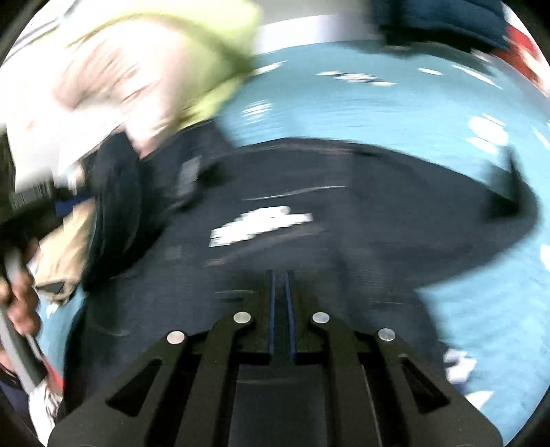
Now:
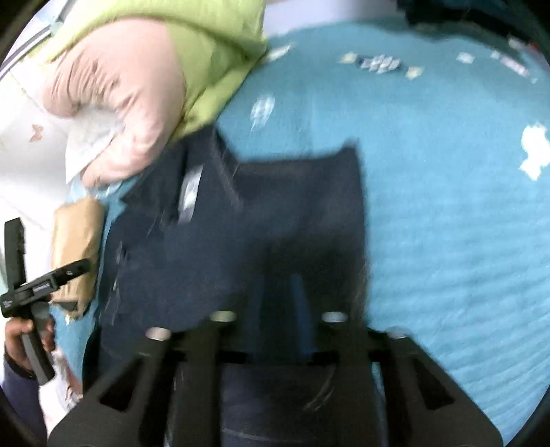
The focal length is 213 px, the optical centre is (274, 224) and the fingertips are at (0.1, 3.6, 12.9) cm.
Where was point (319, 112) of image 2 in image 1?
[305, 110]
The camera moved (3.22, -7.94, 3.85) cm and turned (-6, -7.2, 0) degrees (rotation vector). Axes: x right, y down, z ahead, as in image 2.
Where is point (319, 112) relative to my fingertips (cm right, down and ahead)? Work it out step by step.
Match in image 1: (305, 110)
Lens distortion: too large to triangulate
Estimated depth ~ 26.6 cm
Right of the camera ~ 6.3 cm
Down from the camera ~ -15.7 cm
Offset = (right, down, depth) - fingertips = (6.3, -15.7, 26.6) - (0.1, 3.6, 12.9) = (6.2, -19.3, 13.7) cm
Would closing now pinch that exact spot? no
